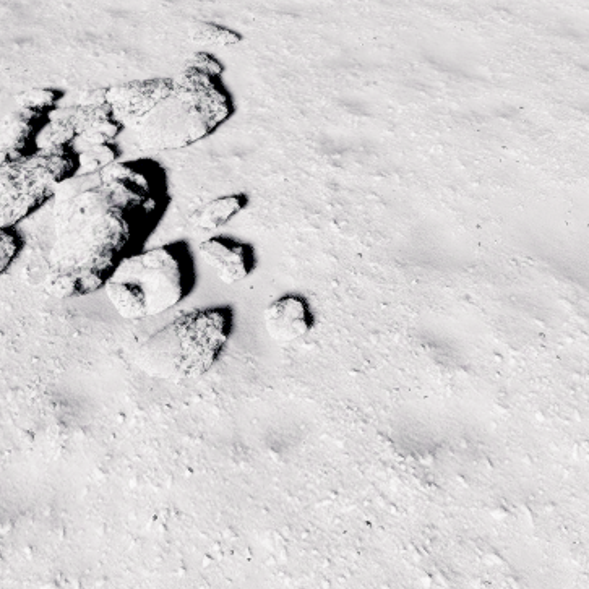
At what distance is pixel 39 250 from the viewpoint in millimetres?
6736

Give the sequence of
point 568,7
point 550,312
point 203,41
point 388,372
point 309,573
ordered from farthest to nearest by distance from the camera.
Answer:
1. point 568,7
2. point 203,41
3. point 550,312
4. point 388,372
5. point 309,573

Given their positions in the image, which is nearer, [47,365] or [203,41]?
[47,365]

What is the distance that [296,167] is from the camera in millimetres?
7676

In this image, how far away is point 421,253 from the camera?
6987 mm

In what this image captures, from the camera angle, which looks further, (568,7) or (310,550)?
(568,7)

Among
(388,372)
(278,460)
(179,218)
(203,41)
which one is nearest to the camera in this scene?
(278,460)

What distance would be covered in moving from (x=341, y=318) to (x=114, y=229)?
3036 millimetres

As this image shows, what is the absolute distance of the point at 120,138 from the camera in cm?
792

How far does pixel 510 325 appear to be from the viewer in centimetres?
653

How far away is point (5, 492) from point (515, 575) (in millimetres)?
4837

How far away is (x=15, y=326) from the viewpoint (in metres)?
6.17

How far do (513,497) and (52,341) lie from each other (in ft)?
16.9

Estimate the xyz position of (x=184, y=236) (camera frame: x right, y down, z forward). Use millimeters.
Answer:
(-1535, -819, 6966)

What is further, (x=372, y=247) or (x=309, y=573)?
(x=372, y=247)

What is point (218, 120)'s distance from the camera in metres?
8.03

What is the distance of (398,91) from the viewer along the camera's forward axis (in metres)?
8.69

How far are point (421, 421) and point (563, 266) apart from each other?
2.80m

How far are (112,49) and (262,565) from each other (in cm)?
892

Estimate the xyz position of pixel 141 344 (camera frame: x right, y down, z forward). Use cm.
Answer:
(-181, 57, 605)

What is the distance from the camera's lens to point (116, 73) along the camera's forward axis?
8842 millimetres

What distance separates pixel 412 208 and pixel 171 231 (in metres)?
3.35

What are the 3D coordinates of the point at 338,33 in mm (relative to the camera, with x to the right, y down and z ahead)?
(846, -5092, 9655)
